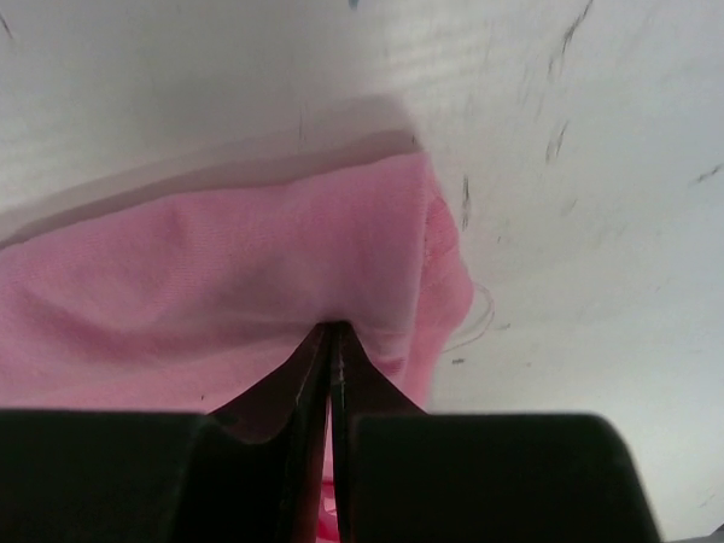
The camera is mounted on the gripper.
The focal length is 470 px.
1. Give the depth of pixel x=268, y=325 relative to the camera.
about 0.139 m
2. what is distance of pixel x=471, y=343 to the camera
about 0.163 m
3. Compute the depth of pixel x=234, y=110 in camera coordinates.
about 0.097 m
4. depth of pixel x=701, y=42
about 0.099 m
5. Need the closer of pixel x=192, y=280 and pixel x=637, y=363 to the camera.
pixel x=192, y=280
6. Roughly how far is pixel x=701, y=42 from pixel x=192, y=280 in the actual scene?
about 0.127 m
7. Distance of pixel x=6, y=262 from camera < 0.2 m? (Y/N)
Y
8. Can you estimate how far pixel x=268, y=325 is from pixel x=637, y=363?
about 0.143 m
